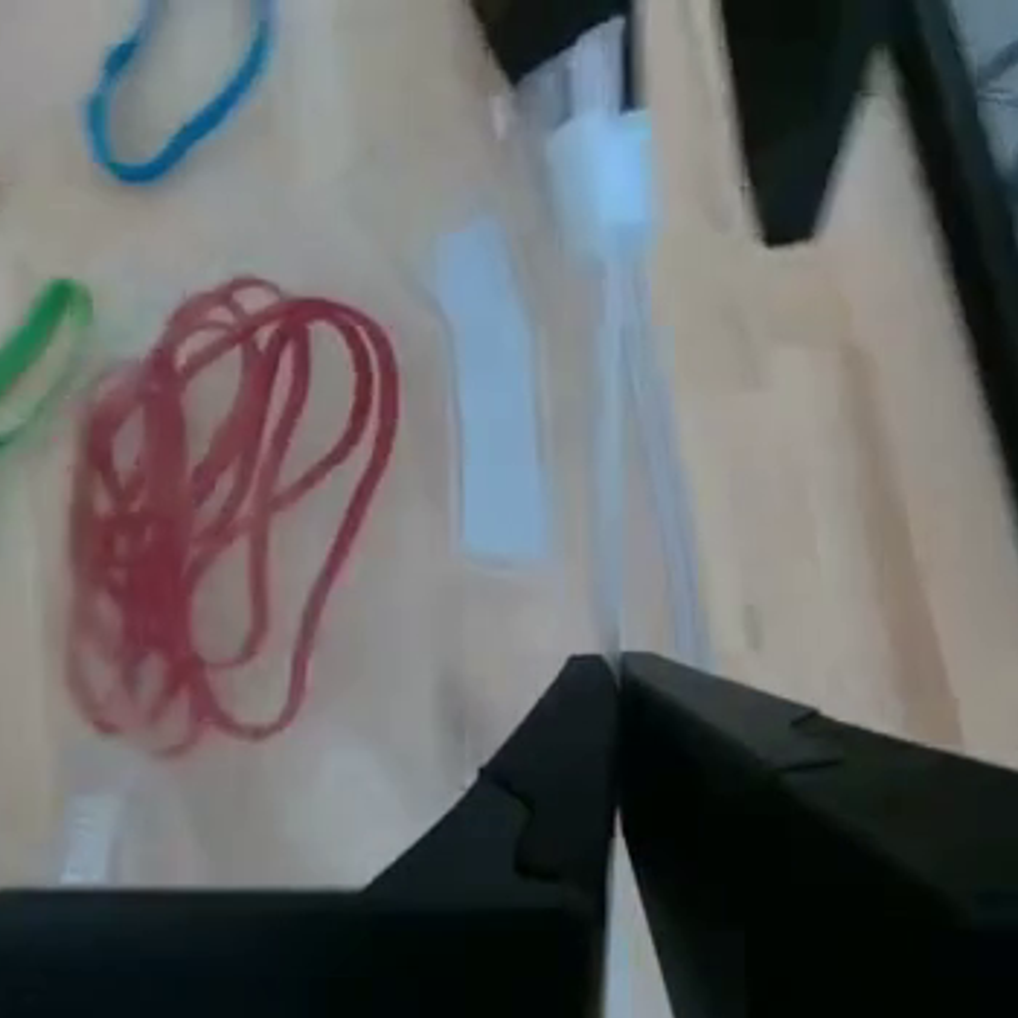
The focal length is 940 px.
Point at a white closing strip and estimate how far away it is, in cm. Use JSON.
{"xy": [475, 286], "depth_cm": 26.8}
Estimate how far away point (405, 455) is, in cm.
24.8
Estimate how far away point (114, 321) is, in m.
0.225
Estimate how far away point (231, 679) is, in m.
0.217
